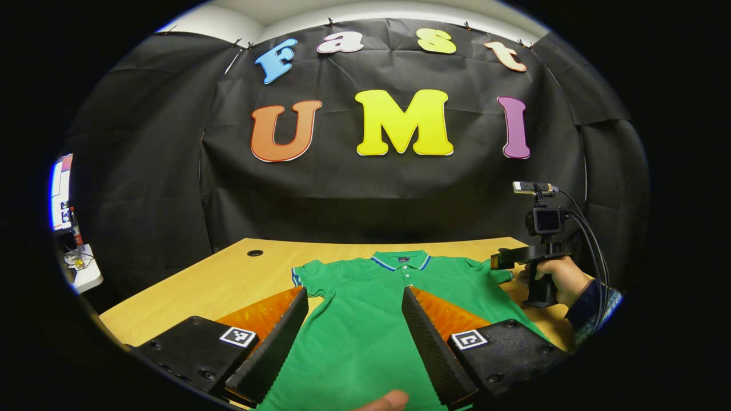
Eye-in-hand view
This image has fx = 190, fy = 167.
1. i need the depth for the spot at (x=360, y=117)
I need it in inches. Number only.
21.5
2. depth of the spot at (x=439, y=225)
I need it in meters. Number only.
0.575
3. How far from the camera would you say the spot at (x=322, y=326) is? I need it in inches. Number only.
8.9
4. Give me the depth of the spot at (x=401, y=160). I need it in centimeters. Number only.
55.0
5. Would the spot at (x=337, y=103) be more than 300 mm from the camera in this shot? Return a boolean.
true
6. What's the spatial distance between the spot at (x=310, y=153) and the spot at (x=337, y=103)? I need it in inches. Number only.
9.1
